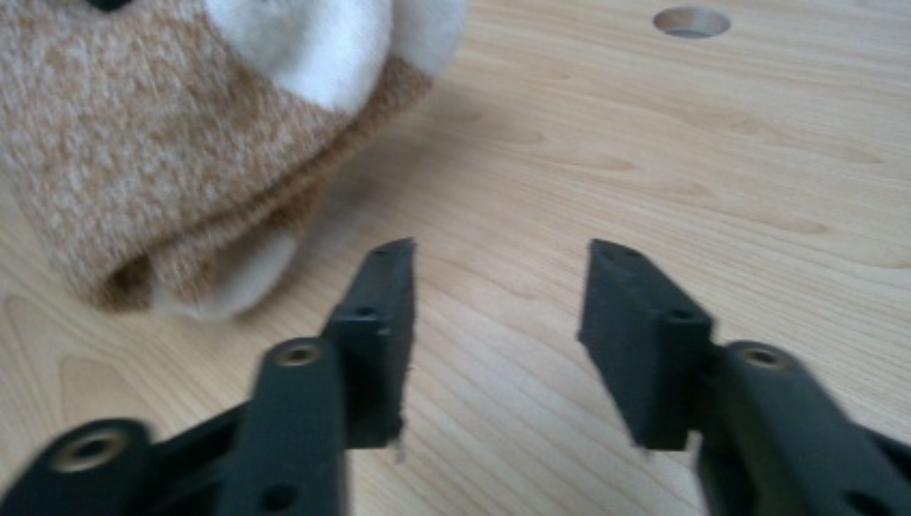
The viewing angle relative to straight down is 40 degrees.
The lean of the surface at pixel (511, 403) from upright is 90 degrees.
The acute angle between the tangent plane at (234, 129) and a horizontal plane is 57 degrees.
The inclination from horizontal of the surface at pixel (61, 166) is 45 degrees.
